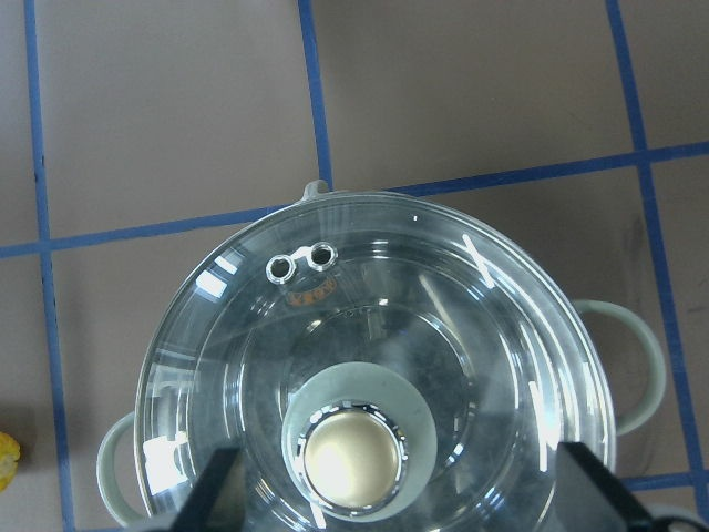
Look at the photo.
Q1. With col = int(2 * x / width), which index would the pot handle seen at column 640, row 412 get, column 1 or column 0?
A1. column 1

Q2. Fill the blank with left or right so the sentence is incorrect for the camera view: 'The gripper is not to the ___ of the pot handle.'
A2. left

